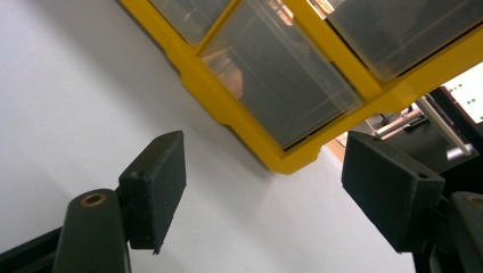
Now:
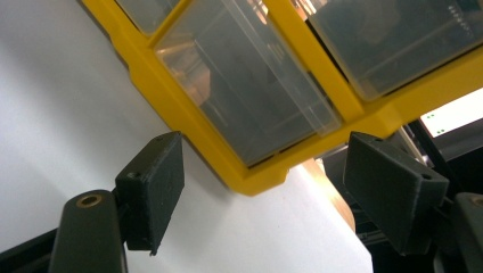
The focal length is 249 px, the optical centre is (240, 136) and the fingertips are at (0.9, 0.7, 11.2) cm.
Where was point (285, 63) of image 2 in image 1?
[311, 56]
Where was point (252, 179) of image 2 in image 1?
[288, 159]
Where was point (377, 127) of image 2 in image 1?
[394, 102]
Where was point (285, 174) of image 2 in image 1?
[317, 152]
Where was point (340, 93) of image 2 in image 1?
[360, 78]
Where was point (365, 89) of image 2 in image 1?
[382, 72]
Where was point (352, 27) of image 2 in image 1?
[370, 20]
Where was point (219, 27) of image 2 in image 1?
[248, 34]
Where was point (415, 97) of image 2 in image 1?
[425, 73]
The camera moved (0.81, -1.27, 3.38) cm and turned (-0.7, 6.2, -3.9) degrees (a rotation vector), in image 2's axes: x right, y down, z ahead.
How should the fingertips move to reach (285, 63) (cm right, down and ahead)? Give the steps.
In image 1: (311, 56)
Lens distortion: small
With the camera's turn undone = (311, 56) rotated by (0.7, -6.2, 3.9) degrees = (288, 59)
Shift in y = 59 - 63 = -4 px, too small to triangulate
Estimated depth ~ 14.4 cm
Right of the camera = (x - centre x) * depth / focal length = (285 - 240) * 14.4 / 249 = 2.6 cm
Down from the camera = (y - centre y) * depth / focal length = (63 - 136) * 14.4 / 249 = -4.2 cm
From the fingertips = (right, down, depth) - fingertips = (2.6, -4.2, 14.4) - (0.9, 0.7, 11.2) = (1.7, -4.9, 3.2) cm
Would closing now pinch that exact spot? no
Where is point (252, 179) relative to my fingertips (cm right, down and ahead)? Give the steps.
In image 1: (288, 159)
Lens distortion: small
With the camera's turn undone = (288, 159) rotated by (0.7, -6.2, 3.9) degrees = (259, 158)
Shift in y = 158 - 179 = -21 px
Pixels from centre = 158 - 136 = 22 px
Depth = (focal length * move down - pixels from centre * move ahead) / shift = (249 * (-1.27) - 22 * 3.38) / (-21) = (-316.23 - 74.36) / (-21) = -390.59 / (-21) = 18.6 cm
Right of the camera = (x - centre x) * depth / focal length = (252 - 240) * 18.6 / 249 = 0.9 cm
Down from the camera = (y - centre y) * depth / focal length = (179 - 136) * 18.6 / 249 = 3.2 cm
From the fingertips = (right, down, depth) - fingertips = (0.9, 3.2, 18.6) - (0.9, 0.7, 11.2) = (0.0, 2.5, 7.4) cm
Would closing now pinch that exact spot? no
